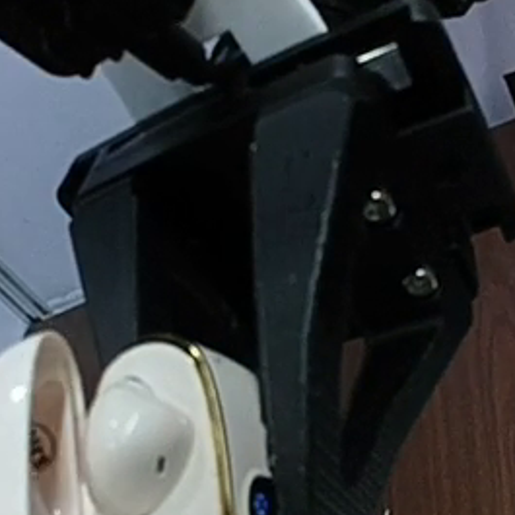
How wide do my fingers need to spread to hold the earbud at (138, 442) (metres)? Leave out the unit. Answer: 0.013
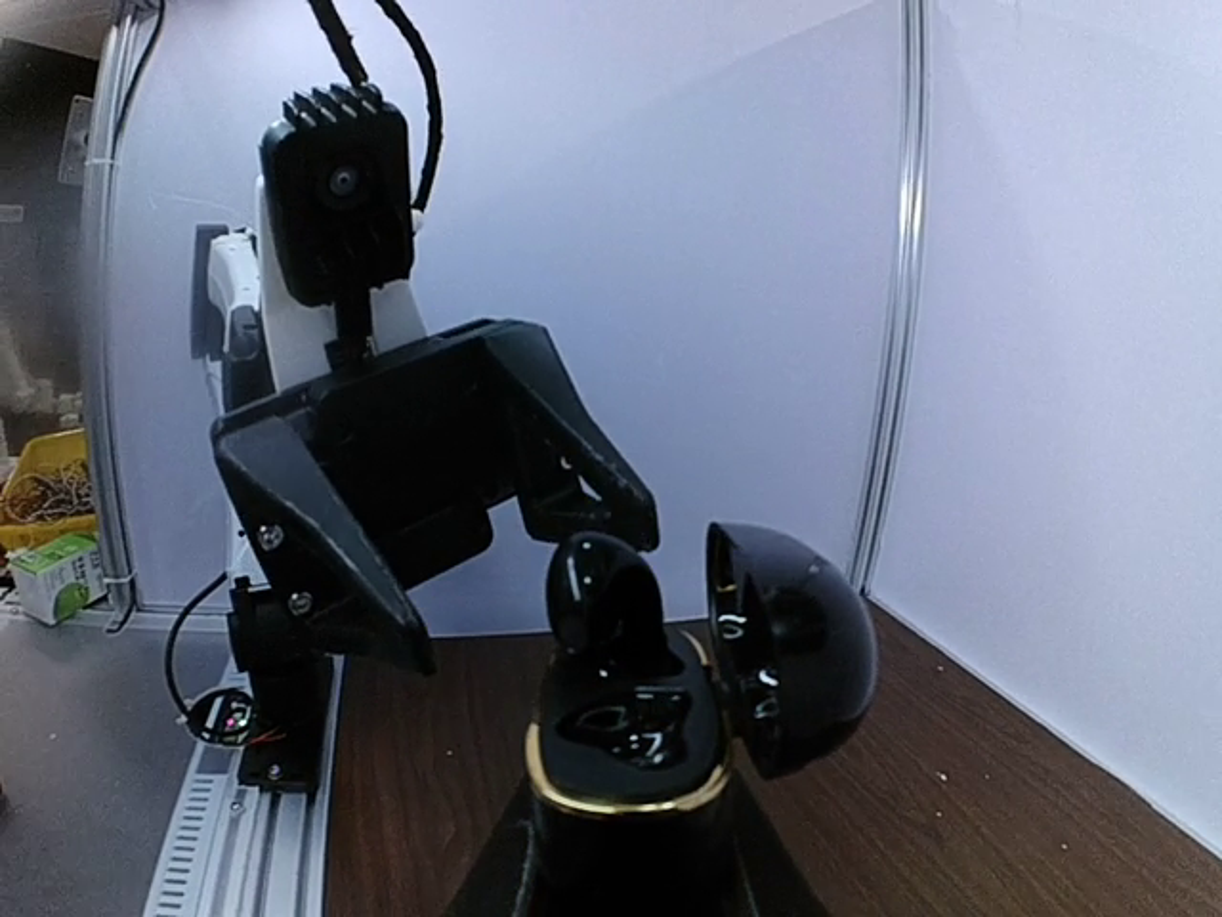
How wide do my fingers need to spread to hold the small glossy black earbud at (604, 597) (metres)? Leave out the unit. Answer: 0.015
